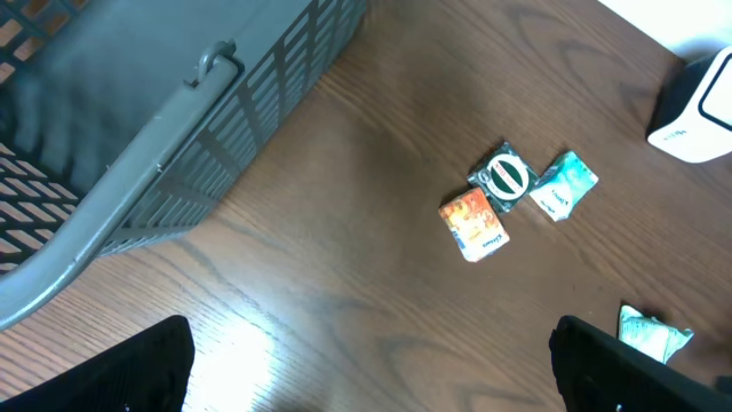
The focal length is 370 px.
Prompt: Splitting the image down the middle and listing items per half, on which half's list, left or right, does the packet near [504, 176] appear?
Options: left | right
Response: right

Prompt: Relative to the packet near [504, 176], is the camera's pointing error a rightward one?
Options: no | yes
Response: no

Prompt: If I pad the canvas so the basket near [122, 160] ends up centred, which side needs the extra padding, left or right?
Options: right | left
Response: left

